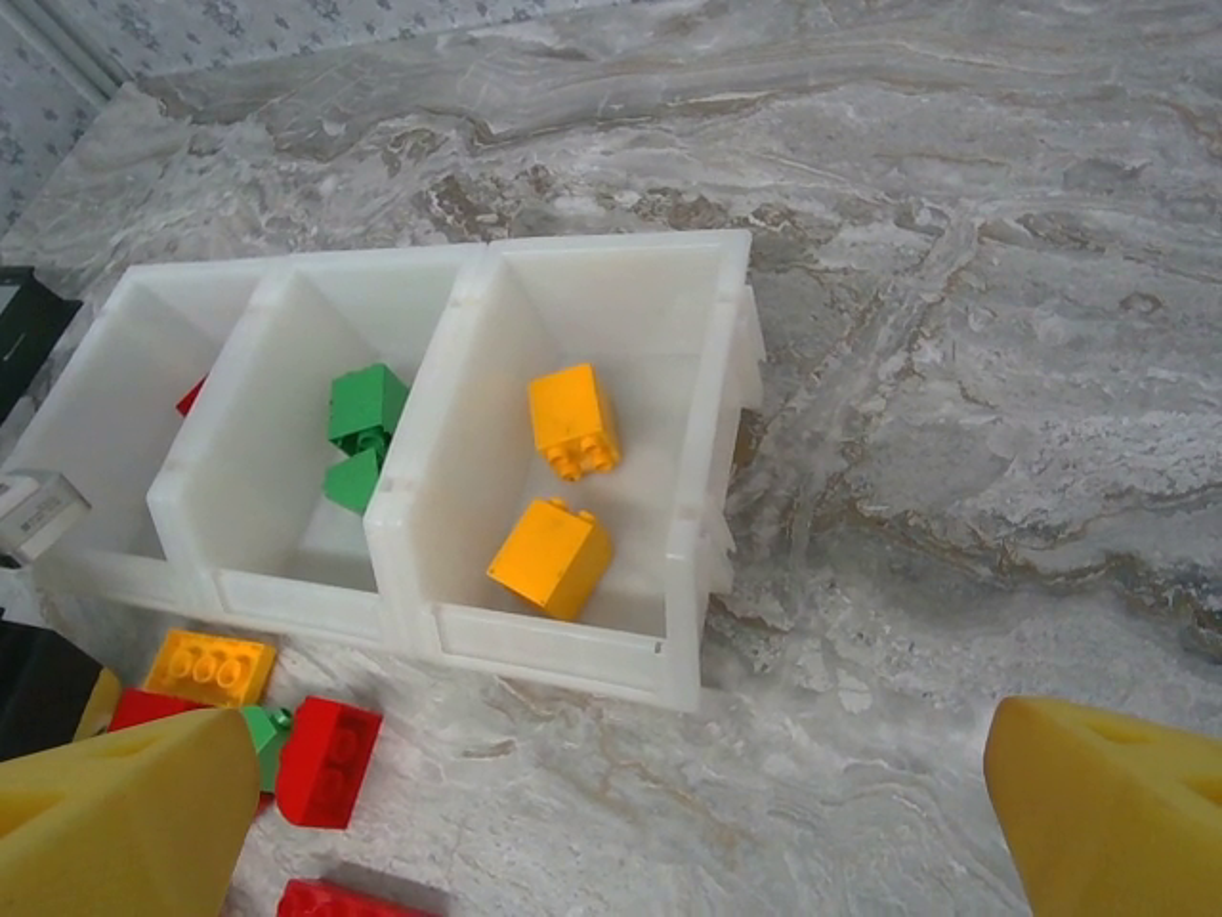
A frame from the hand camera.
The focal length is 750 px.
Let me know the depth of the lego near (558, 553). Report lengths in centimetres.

30

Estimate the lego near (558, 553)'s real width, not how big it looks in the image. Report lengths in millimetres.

42

